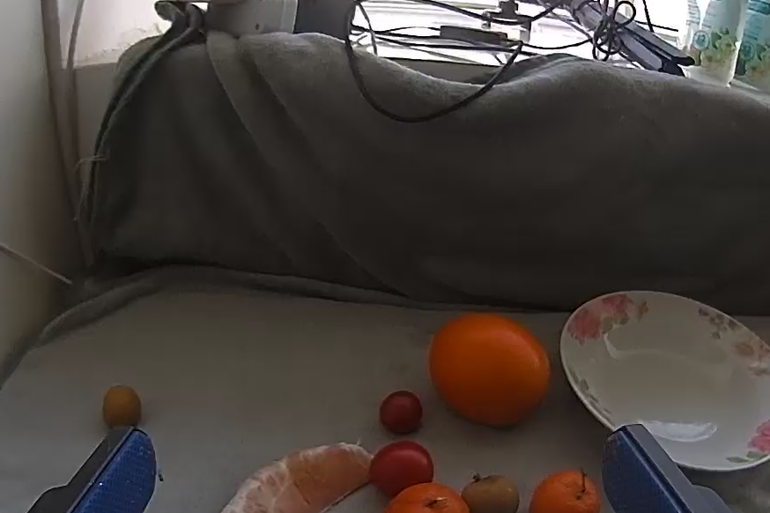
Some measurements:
For grasp planning: is the width of the big orange seen at 488,367 more than 0.2 meters? True or false?
=> False
Locate the peeled pomelo segment first; is the plate seen at 654,367 on its left or right side in the image?
=> Right
Which direction, right or left, gets the plate seen at 654,367 over to the big orange seen at 488,367?
=> Left
Vertical direction only, in the image: which way is the peeled pomelo segment from the plate seen at 654,367, up or down?
=> Down
Moving the peeled pomelo segment toward the big orange seen at 488,367: up or down, as seen in the picture?
=> Up
